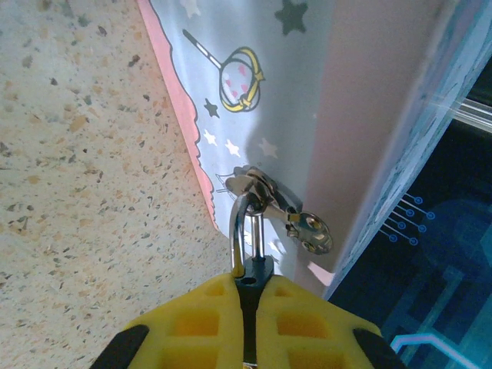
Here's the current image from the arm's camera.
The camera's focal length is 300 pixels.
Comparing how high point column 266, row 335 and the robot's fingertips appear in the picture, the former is lower.
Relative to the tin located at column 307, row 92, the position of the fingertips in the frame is lower.
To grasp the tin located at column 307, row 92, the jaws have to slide right.
